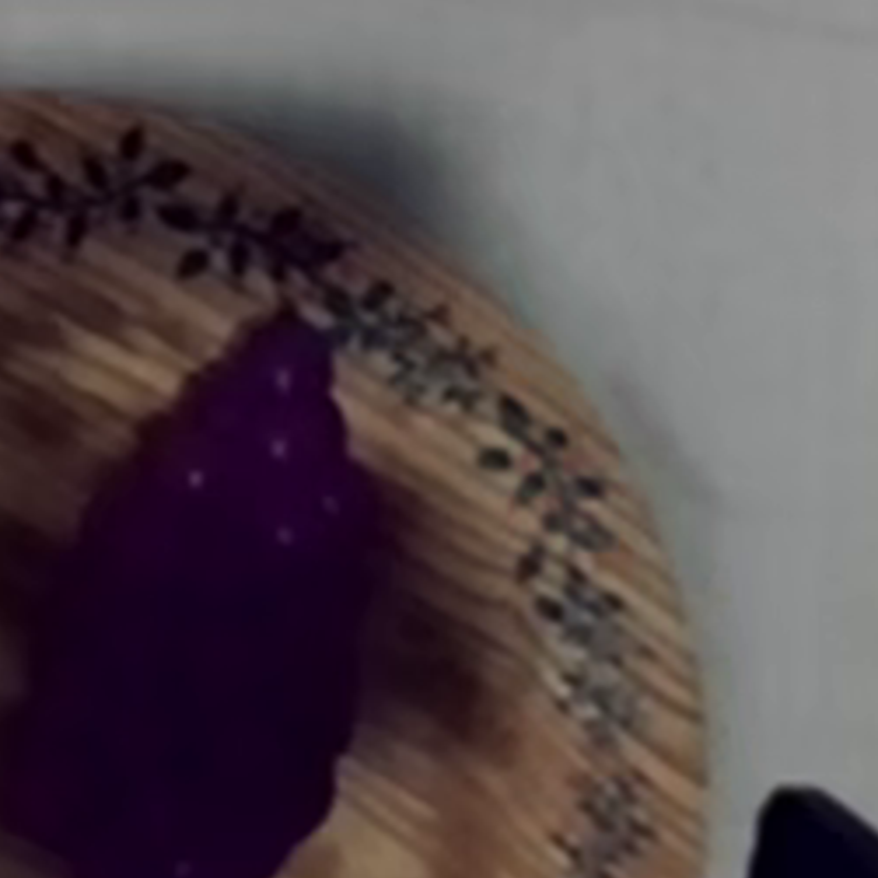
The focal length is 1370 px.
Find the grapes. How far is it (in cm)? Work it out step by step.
Position in the image: (215, 634)
Opposite edges: (44, 594), (358, 704)
Span in the image = √((358 − 44)² + (704 − 594)²) = 333 px
Actual span ≈ 6.2 cm
Distance = focal length × actual span ÷ span in the image = 1370 × 6.2 ÷ 333 = 25.5 cm
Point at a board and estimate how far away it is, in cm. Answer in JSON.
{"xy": [43, 194], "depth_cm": 26.6}
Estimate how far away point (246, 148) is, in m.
0.268
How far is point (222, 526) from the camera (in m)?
0.239
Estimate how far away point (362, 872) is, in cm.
28.6
